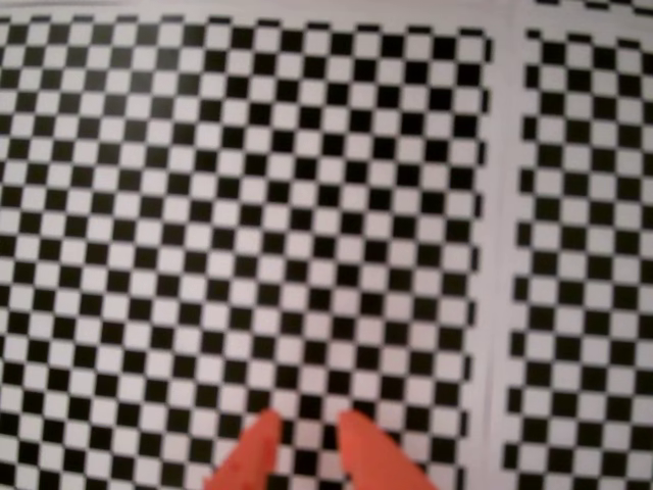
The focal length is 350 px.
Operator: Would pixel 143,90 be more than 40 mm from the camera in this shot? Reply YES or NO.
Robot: YES
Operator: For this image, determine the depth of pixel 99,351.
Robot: That's 78 mm.
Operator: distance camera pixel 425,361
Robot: About 75 mm.
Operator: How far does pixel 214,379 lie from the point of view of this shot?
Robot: Estimated at 77 mm.
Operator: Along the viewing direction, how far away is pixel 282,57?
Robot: Estimated at 80 mm.
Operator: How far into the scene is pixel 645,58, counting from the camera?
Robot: Roughly 76 mm from the viewpoint.
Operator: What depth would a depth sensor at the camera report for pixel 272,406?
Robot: Pixel 272,406 sits about 76 mm away.
